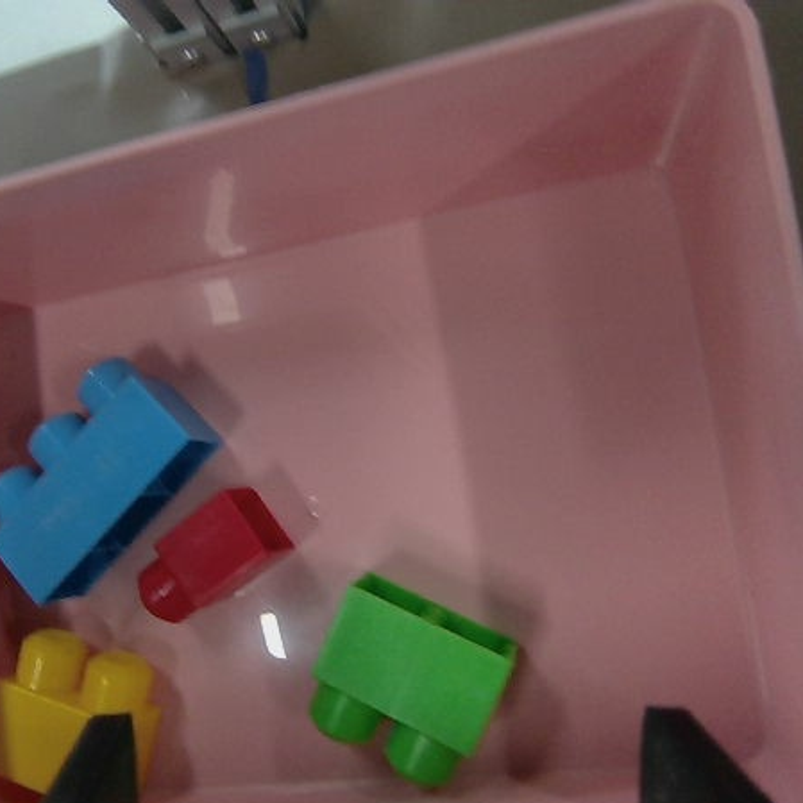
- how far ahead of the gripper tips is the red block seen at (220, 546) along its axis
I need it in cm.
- Around 16.2 centimeters
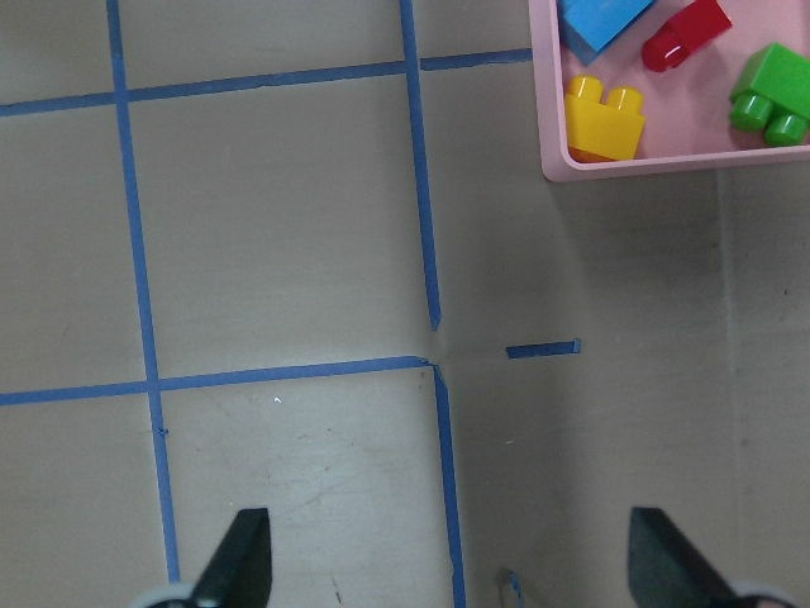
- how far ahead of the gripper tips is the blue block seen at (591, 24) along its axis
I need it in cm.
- Around 30.4 centimeters
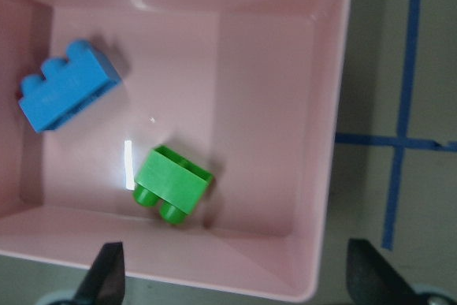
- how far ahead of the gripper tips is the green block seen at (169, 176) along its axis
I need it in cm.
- Around 18.9 centimeters
